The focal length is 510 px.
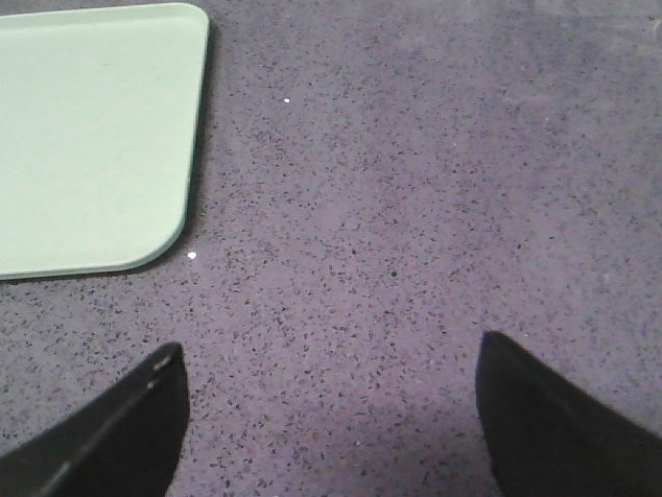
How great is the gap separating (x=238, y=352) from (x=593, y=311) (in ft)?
0.61

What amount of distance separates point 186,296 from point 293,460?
10.7 cm

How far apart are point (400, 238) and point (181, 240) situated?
13.1 cm

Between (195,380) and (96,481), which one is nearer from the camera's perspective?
(96,481)

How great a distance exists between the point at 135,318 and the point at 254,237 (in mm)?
80

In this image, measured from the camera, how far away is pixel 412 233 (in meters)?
0.30

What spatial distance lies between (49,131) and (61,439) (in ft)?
1.15

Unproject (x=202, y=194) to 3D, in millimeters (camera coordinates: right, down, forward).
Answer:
(-83, -35, 329)

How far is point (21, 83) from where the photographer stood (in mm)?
399

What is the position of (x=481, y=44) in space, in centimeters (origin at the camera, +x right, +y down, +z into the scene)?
(11.9, -16.1, 40.6)

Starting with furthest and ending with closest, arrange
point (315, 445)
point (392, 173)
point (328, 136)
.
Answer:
point (328, 136)
point (392, 173)
point (315, 445)

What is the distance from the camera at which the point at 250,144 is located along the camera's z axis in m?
0.35

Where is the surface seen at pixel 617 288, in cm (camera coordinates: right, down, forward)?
(15.3, 2.1, 27.8)

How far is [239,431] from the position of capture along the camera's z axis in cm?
24.5

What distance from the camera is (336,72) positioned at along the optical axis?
39.4 cm

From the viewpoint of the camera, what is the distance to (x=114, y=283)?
29.4 centimetres

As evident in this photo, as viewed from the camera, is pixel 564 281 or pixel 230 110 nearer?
pixel 564 281

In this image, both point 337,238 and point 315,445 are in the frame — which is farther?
point 337,238

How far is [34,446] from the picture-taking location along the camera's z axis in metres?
0.07

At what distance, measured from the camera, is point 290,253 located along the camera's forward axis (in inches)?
11.83

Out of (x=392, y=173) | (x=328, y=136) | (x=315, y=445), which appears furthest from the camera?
(x=328, y=136)

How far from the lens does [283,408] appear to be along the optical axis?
0.820 ft

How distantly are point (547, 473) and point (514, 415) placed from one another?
13 millimetres
